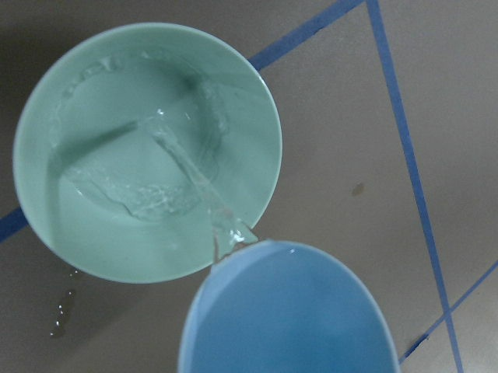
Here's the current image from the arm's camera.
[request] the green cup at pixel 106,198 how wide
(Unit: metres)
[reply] 0.12m
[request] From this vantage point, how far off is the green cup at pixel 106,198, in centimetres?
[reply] 19cm
